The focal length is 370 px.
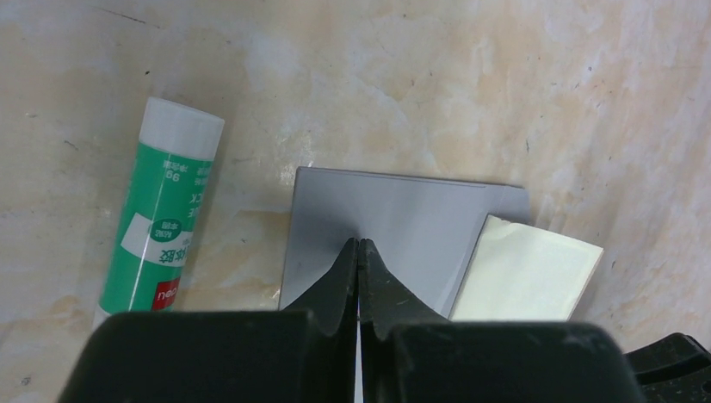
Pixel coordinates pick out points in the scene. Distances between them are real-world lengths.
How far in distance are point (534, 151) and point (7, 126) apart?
207 mm

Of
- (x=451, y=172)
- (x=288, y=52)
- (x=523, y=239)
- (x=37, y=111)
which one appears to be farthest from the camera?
(x=523, y=239)

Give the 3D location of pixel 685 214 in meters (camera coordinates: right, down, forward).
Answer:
(0.286, 0.012, 0.316)

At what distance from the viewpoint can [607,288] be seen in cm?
28.3

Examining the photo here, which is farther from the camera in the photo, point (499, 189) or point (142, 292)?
point (499, 189)

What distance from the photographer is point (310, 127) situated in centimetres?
13.0

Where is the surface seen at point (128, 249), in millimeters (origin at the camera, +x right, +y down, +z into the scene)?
(-60, 13, 98)

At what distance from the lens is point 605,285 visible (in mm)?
280

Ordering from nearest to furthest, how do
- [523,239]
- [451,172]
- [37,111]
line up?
[37,111] < [451,172] < [523,239]

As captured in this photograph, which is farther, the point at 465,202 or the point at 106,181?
the point at 465,202

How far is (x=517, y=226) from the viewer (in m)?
0.188

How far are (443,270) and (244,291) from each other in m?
0.098

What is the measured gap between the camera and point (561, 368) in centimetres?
3.1

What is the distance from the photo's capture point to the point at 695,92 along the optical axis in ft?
0.853

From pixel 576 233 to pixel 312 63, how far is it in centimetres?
20.4

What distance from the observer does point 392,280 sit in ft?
0.336

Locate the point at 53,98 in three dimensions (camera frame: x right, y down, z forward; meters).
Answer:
(-0.077, -0.026, 0.095)

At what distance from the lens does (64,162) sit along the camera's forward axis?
3.93 inches

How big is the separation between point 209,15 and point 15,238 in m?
0.081

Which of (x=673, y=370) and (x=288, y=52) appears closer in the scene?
(x=288, y=52)

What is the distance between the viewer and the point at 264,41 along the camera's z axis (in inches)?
4.53

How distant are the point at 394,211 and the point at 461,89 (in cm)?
6.0

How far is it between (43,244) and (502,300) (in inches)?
7.65
